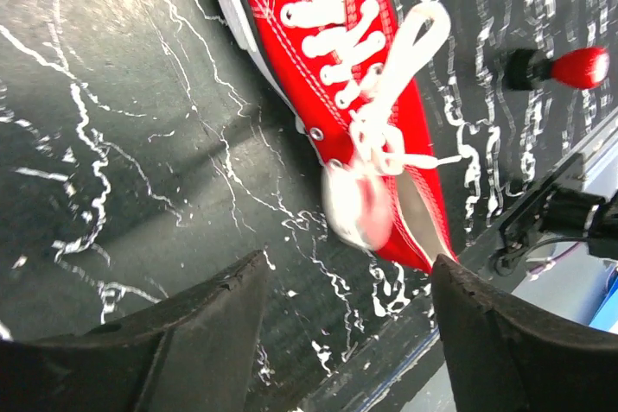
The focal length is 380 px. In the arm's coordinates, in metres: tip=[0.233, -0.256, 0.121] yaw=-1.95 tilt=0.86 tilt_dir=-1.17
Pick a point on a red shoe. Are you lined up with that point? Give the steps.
Red shoe: pixel (338, 58)
Going straight down, the gripper lands at: (239, 199)
Error right in the image ≈ 0.042 m
Error up in the image ≈ 0.079 m
Image right, in the arm's axes = (cos(yaw), sin(yaw)) = (cos(-1.95), sin(-1.95)) = (-0.370, -0.929)
Image up, in the arm's axes = (-sin(yaw), cos(yaw)) = (0.929, -0.370)
Move = error right × image right + error up × image up = 0.042 × (-0.370, -0.929) + 0.079 × (0.929, -0.370) = (0.058, -0.068) m
New position = tip + move = (0.233, -0.256) + (0.058, -0.068) = (0.291, -0.324) m
Length of the move = √(0.058² + (-0.068)²) = 0.089 m
Lined up (within 0.02 m)? 0.089 ≥ 0.02, so no
